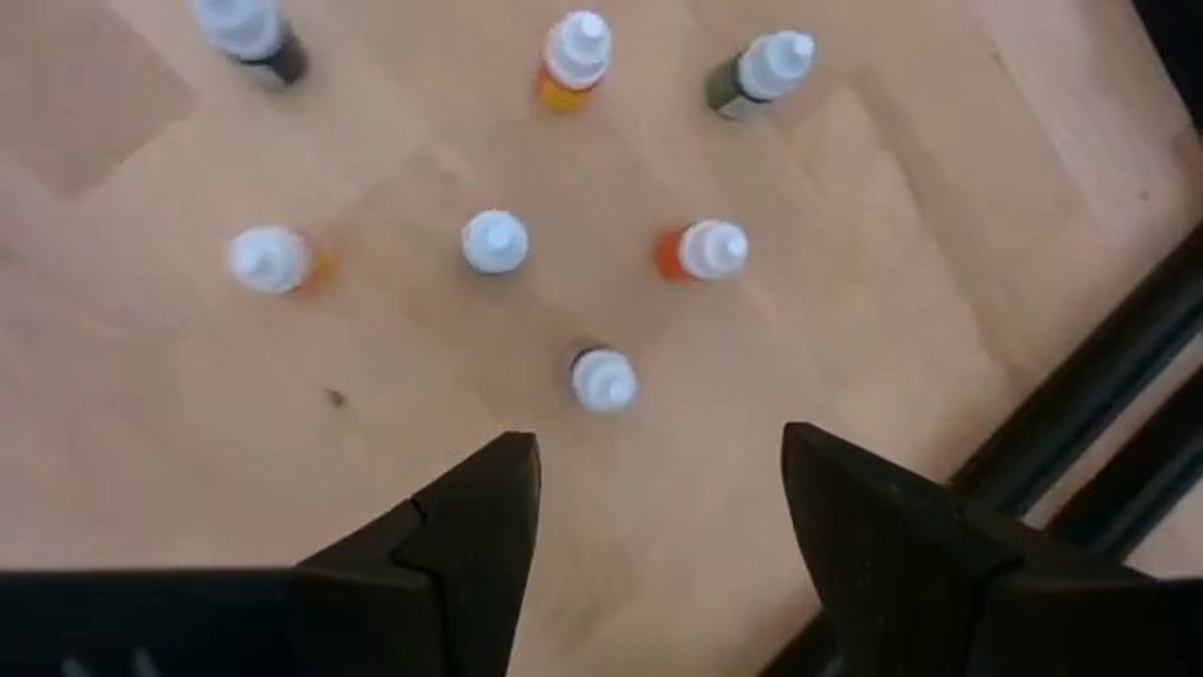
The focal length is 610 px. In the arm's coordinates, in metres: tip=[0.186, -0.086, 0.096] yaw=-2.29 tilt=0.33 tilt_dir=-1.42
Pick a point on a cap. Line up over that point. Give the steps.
Cap: pixel (604, 375)
Spot straight below the gripper: (588, 380)
Gap right in the picture ≈ 0.005 m
Gap up in the picture ≈ 0.002 m
Picture right, in the arm's axes = (cos(yaw), sin(yaw)) = (cos(-2.29), sin(-2.29)) = (-0.659, -0.752)
Picture up, in the arm's axes = (-sin(yaw), cos(yaw)) = (0.752, -0.659)
Move = gap right · picture right + gap up · picture up = 0.005 · (-0.659, -0.752) + 0.002 · (0.752, -0.659) = (-0.002, -0.005) m
Goal = tip + move = (0.186, -0.086) + (-0.002, -0.005) = (0.184, -0.091) m
Distance to move = √((-0.002)² + (-0.005)²) = 0.005 m
Lined up already (within 0.02 m)? 0.005 < 0.02, so yes
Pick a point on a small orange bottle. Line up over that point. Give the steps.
Small orange bottle: pixel (574, 66)
Spot straight below the gripper: (588, 380)
Gap right in the picture ≈ -0.003 m
Gap up in the picture ≈ 0.087 m
Picture right, in the arm's axes = (cos(yaw), sin(yaw)) = (cos(-2.29), sin(-2.29)) = (-0.659, -0.752)
Picture up, in the arm's axes = (-sin(yaw), cos(yaw)) = (0.752, -0.659)
Move = gap right · picture right + gap up · picture up = -0.003 · (-0.659, -0.752) + 0.087 · (0.752, -0.659) = (0.067, -0.055) m
Goal = tip + move = (0.186, -0.086) + (0.067, -0.055) = (0.253, -0.141) m
Distance to move = √(0.067² + (-0.055)²) = 0.087 m
Lined up already (within 0.02 m)? 0.087 ≥ 0.02, so no
